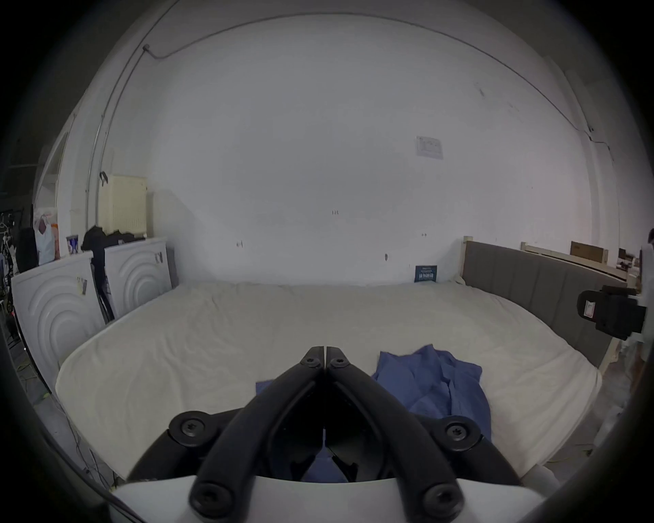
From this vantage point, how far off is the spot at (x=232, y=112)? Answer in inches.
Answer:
It's 41.0 in away.
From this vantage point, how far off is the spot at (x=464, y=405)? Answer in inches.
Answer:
It's 11.8 in away.
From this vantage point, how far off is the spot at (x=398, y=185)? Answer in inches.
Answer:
It's 45.7 in away.
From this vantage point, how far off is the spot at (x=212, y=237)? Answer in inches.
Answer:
It's 48.3 in away.
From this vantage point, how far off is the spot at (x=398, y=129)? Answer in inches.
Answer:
It's 42.5 in away.
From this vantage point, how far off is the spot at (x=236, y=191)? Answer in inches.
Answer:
It's 45.9 in away.
